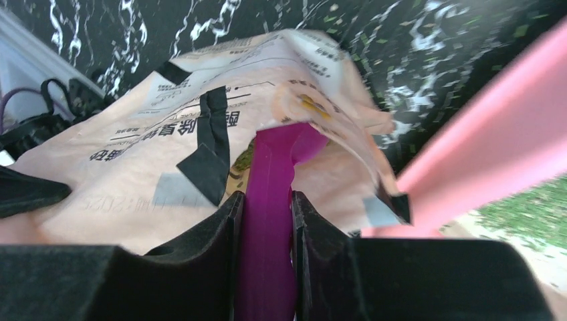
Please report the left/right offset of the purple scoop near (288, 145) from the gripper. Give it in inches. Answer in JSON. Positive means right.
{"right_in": 0.4}
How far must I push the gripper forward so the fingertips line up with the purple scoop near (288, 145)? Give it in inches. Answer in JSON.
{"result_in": 0.7}
